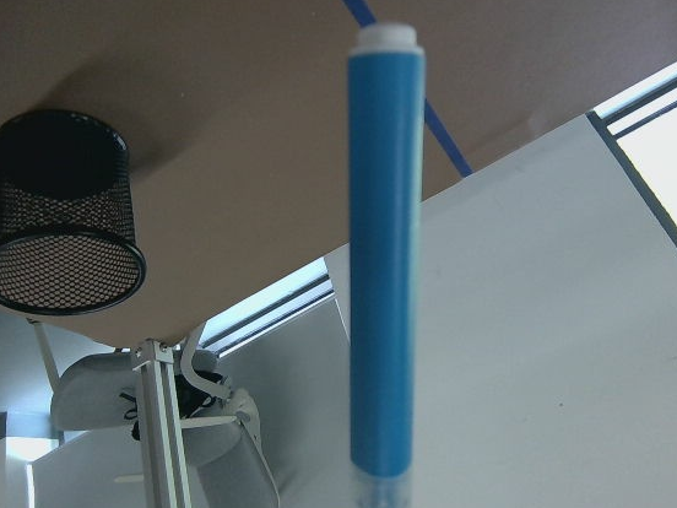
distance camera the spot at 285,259 1.8 ft.
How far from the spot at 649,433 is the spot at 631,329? 0.8 ft.
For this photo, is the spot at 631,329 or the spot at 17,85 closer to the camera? The spot at 17,85.
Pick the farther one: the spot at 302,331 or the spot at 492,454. The spot at 302,331.
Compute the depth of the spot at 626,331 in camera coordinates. 4.8 ft.
